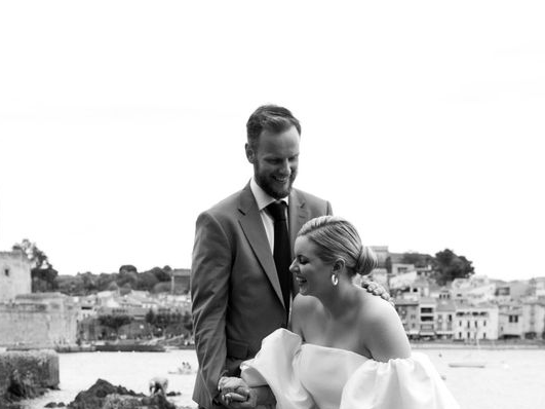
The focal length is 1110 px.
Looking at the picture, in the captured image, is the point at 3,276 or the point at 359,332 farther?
the point at 3,276

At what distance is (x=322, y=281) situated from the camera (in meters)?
3.65

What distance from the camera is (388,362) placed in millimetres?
3585

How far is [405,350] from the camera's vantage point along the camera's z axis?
3.61 m

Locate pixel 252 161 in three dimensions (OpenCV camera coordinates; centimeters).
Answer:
(-7, -15, 403)

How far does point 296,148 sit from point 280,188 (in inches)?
6.5

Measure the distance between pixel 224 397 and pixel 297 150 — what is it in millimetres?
895

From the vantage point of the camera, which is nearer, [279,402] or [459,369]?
[279,402]

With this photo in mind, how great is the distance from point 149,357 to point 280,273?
65541 mm

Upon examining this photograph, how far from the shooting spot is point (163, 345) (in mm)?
79144

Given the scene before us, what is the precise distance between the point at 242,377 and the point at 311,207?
2.39 ft

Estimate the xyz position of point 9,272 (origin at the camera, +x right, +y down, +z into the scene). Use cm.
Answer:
(-1373, 357, 5784)

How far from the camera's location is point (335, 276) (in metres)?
3.65

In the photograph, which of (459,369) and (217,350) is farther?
(459,369)

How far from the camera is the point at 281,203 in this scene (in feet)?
13.4

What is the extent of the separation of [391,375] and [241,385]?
1.78 feet

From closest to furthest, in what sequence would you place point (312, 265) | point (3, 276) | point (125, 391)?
point (312, 265) → point (125, 391) → point (3, 276)

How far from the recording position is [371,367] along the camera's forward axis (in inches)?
142

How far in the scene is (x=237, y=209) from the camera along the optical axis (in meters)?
4.05

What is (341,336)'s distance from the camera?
3.73 m

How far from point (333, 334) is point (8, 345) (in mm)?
51771

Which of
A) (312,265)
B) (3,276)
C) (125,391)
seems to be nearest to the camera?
(312,265)

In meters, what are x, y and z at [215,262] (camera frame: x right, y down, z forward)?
(-0.21, 0.21, 3.99)
